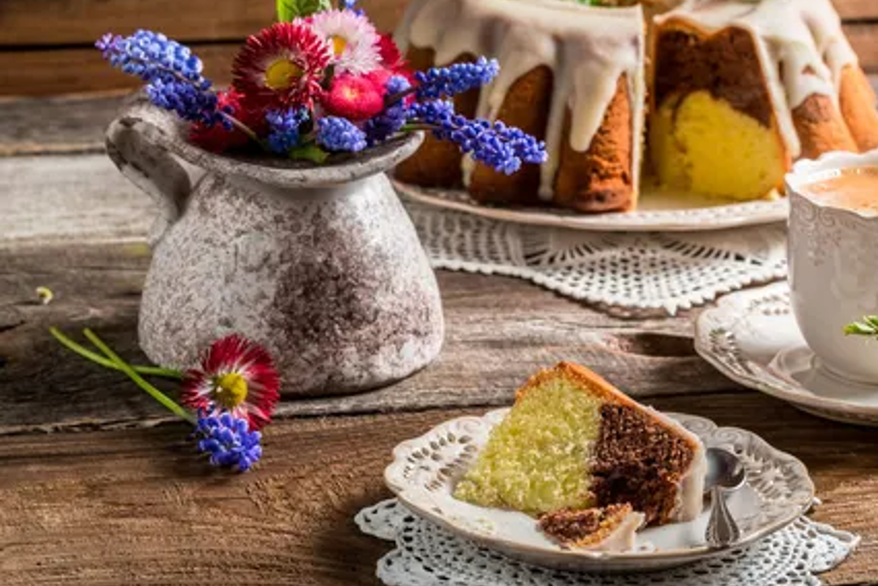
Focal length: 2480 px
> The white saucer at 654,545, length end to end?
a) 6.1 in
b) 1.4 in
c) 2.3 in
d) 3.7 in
a)
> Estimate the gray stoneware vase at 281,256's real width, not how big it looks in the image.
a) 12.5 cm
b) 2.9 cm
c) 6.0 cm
a)
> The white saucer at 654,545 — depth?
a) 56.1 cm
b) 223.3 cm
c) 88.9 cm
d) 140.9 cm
c)
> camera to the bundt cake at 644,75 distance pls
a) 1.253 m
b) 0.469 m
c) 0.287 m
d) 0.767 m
a)
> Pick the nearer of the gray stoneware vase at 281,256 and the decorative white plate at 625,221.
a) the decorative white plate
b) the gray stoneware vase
b)
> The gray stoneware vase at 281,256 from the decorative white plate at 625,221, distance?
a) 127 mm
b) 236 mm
b)
